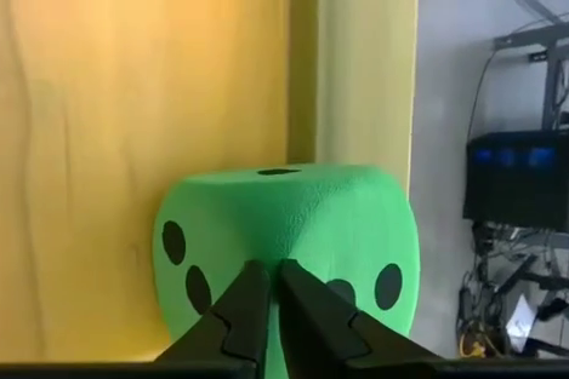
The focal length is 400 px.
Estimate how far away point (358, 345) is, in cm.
6.3
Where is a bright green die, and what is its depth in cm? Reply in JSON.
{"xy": [323, 216], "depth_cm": 11.7}
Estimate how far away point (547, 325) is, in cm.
287.7
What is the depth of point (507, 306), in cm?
259.3
